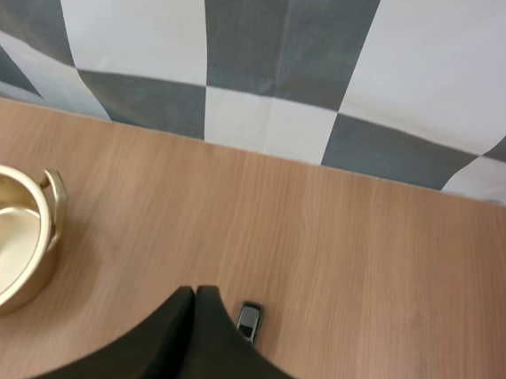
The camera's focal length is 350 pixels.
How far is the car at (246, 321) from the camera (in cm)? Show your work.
Real size ≈ 2.3 cm
Edge pixels: (238, 320), (260, 325)
Size in pixels = √((260 - 238)² + (325 - 320)²) = 23 px
Distance from the camera = focal length × real size / size in pixels = 350 × 2.3 / 23 = 35.0 cm
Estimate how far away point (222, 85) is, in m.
0.40
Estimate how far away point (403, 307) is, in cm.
37.6
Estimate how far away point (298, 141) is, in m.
0.43
